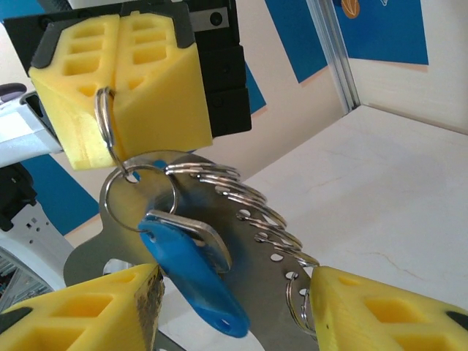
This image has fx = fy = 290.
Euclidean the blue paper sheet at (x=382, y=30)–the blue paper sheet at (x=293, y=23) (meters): 0.219
